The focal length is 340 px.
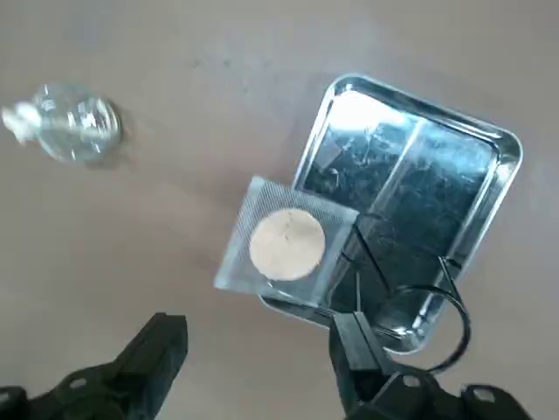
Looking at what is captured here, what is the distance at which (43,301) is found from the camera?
425 millimetres

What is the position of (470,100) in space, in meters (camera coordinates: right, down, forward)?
(0.190, -0.114, 0.339)

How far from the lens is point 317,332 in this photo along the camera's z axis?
1.335ft

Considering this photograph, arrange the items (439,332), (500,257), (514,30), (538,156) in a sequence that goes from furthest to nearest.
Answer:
(439,332) → (500,257) → (538,156) → (514,30)

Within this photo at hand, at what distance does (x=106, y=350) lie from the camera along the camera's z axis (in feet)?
1.43

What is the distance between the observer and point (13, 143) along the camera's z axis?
38.3 centimetres

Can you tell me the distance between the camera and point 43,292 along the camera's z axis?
42.3 centimetres

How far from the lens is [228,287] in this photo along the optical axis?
14.38 inches

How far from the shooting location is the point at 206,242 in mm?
392

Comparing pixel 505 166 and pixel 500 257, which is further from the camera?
pixel 500 257

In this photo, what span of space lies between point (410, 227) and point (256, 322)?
0.695 feet

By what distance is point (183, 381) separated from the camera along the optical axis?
17.20 inches

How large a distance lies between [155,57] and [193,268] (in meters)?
0.23

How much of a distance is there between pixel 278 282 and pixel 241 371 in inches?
5.53

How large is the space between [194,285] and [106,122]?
0.674 ft

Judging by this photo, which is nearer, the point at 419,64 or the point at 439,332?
the point at 419,64

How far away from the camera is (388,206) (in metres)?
0.37

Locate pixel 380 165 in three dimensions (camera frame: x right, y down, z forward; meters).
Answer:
(0.104, -0.051, 0.358)

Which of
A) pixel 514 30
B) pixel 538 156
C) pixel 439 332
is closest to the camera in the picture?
pixel 514 30

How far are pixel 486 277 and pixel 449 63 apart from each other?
235mm

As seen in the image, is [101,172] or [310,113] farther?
[101,172]

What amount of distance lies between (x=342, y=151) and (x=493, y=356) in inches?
11.94

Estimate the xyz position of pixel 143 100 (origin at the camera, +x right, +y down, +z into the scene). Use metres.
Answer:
(-0.149, -0.122, 0.362)
